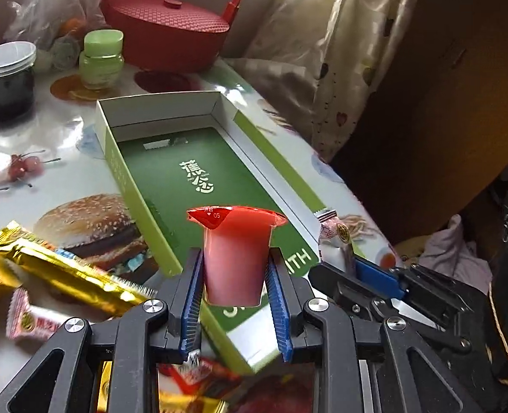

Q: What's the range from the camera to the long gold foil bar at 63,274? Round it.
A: 5 inches
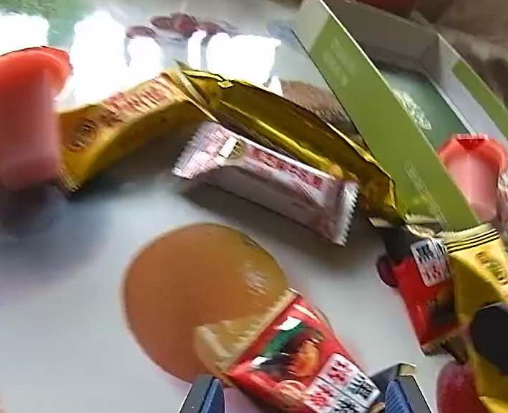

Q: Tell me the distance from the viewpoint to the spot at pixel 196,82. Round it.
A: 8 inches
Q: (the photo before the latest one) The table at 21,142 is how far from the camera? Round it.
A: 7 inches
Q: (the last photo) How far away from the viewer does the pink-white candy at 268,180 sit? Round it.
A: 7 inches
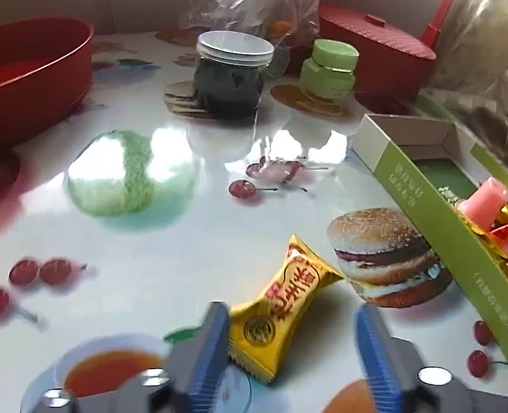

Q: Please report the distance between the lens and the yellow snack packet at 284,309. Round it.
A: 6 inches
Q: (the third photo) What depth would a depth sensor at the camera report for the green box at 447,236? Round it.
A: 8 inches
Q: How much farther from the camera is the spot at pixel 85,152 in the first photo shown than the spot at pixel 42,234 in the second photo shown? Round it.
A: 2 inches
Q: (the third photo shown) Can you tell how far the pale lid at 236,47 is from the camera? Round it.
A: 11 inches
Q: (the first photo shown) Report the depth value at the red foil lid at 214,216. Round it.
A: 4 inches
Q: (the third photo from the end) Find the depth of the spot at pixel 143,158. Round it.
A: 9 inches
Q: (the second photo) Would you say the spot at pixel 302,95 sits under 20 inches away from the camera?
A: Yes
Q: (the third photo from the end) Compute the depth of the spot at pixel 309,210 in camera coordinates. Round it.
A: 10 inches
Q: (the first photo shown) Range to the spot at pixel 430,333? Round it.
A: 4 inches
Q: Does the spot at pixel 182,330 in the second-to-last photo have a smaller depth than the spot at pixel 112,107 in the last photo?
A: Yes
